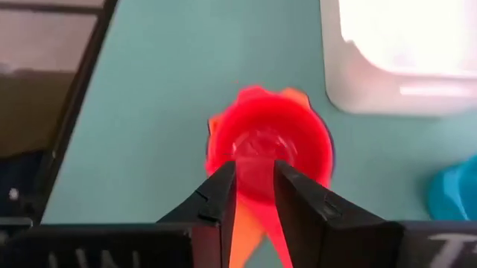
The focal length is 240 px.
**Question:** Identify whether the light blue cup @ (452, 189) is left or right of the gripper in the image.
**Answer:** Right

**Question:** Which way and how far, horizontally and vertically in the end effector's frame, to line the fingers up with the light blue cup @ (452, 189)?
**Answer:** Right 13.7 centimetres and down 3.8 centimetres

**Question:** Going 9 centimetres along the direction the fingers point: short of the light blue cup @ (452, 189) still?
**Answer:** No

